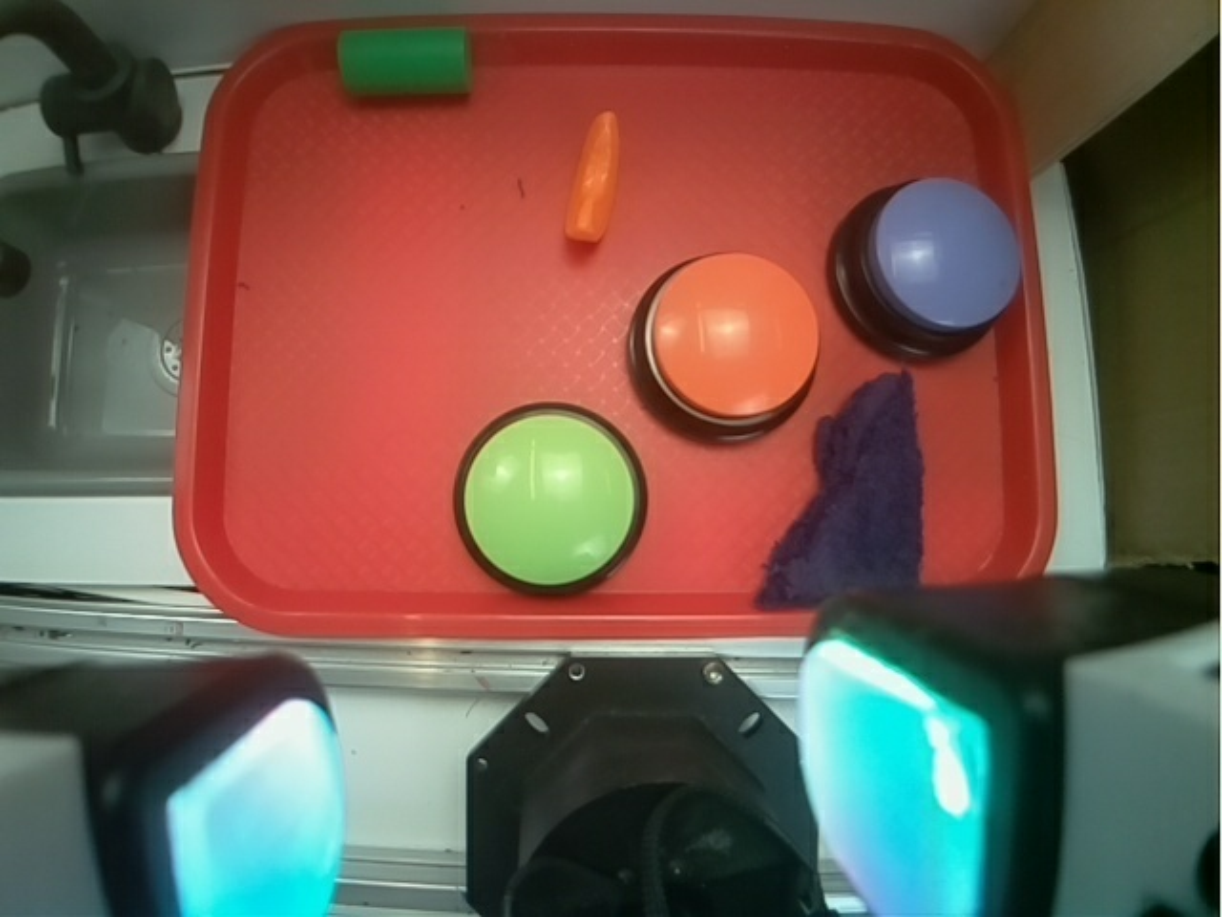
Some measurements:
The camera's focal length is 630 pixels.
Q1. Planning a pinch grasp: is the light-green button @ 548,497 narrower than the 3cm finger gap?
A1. No.

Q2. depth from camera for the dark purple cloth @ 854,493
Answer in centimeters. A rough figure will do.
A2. About 27cm.

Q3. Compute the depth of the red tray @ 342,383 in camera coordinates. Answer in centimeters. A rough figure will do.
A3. The red tray @ 342,383 sits about 29cm away.

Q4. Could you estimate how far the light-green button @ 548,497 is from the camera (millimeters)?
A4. I'd estimate 257mm.

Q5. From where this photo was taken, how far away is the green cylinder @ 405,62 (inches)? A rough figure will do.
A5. Estimated at 11in.

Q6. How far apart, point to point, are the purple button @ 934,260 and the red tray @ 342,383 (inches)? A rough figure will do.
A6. Just about 11in.

